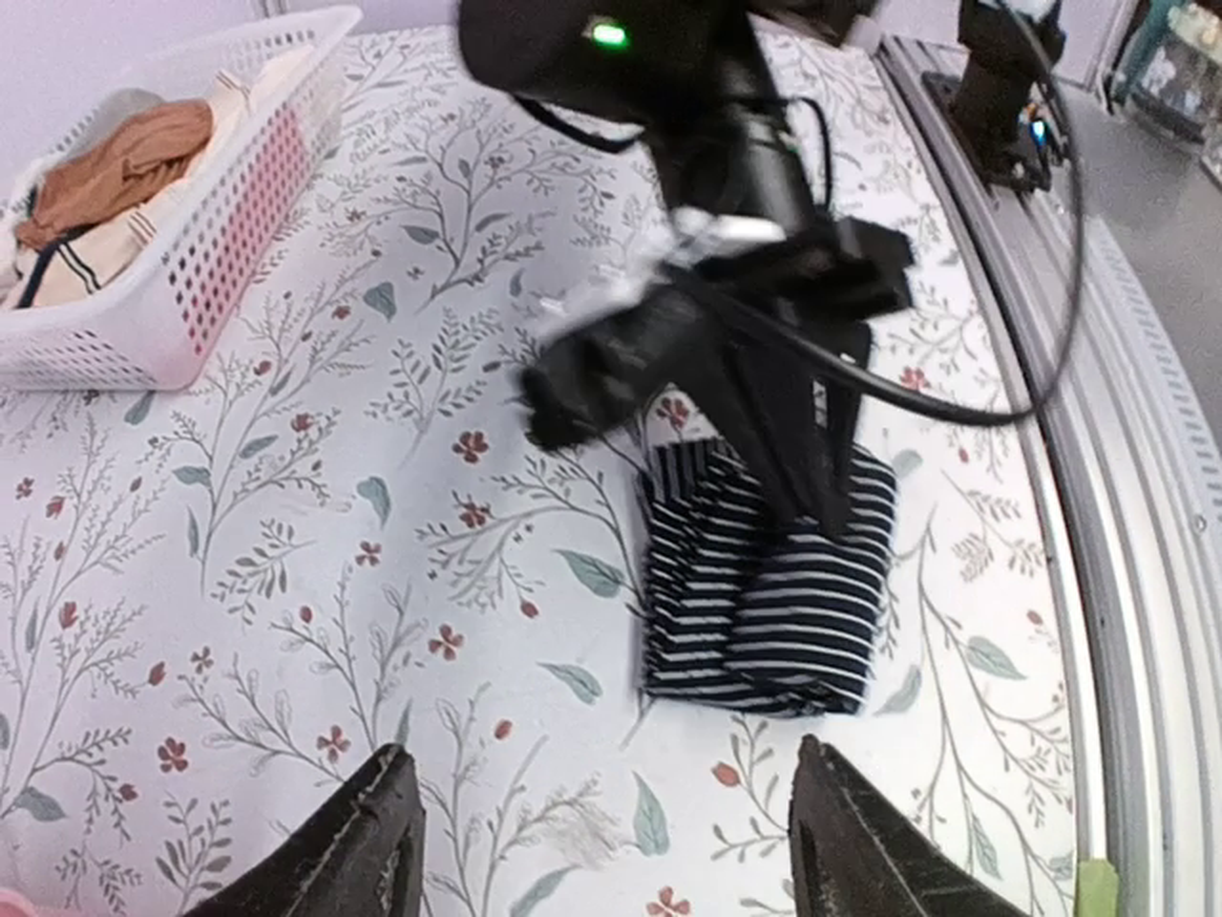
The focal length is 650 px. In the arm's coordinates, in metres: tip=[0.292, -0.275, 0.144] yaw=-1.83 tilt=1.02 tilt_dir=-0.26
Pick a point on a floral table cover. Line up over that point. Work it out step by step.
Floral table cover: pixel (281, 568)
Spot straight below the gripper: (609, 806)
Offset right in the image ≈ -0.145 m
Offset up in the image ≈ 0.092 m
Image right, in the arm's axes = (cos(yaw), sin(yaw)) = (cos(-1.83), sin(-1.83)) = (-0.256, -0.967)
Image up, in the arm's axes = (-sin(yaw), cos(yaw)) = (0.967, -0.256)
Move = offset right × image right + offset up × image up = -0.145 × (-0.256, -0.967) + 0.092 × (0.967, -0.256) = (0.126, 0.117) m
New position = tip + move = (0.292, -0.275) + (0.126, 0.117) = (0.418, -0.158) m
Distance to move = √(0.126² + 0.117²) = 0.172 m
Lined up to begin with (within 0.02 m)? 0.172 ≥ 0.02, so no
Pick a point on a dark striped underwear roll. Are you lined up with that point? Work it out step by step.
Dark striped underwear roll: pixel (760, 625)
Spot straight below the gripper: (609, 806)
Offset right in the image ≈ 0.056 m
Offset up in the image ≈ 0.063 m
Image right, in the arm's axes = (cos(yaw), sin(yaw)) = (cos(-1.83), sin(-1.83)) = (-0.256, -0.967)
Image up, in the arm's axes = (-sin(yaw), cos(yaw)) = (0.967, -0.256)
Move = offset right × image right + offset up × image up = 0.056 × (-0.256, -0.967) + 0.063 × (0.967, -0.256) = (0.047, -0.070) m
New position = tip + move = (0.292, -0.275) + (0.047, -0.070) = (0.339, -0.345) m
Distance to move = √(0.047² + (-0.070)²) = 0.084 m
Lined up (within 0.02 m)? 0.084 ≥ 0.02, so no
